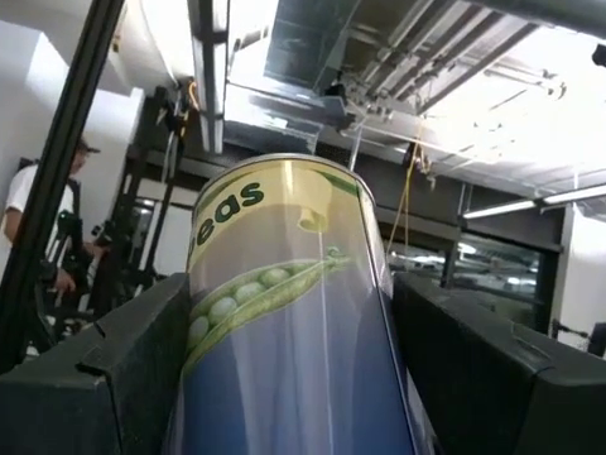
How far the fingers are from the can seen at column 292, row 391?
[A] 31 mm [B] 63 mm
A
